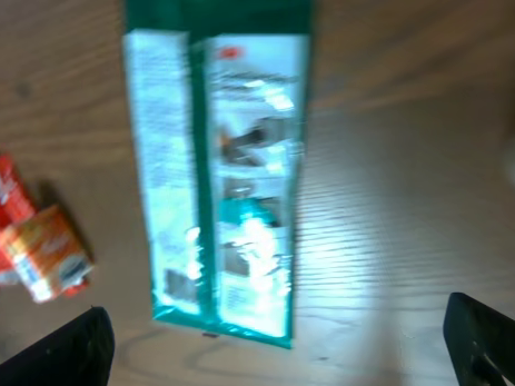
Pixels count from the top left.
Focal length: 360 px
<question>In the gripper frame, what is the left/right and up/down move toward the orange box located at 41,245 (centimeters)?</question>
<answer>20.7 cm left, then 10.2 cm down</answer>
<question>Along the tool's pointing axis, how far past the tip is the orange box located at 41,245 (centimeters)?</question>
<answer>20.4 cm</answer>
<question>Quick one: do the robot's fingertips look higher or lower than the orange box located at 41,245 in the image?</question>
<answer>lower</answer>
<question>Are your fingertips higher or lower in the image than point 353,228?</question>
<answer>lower</answer>
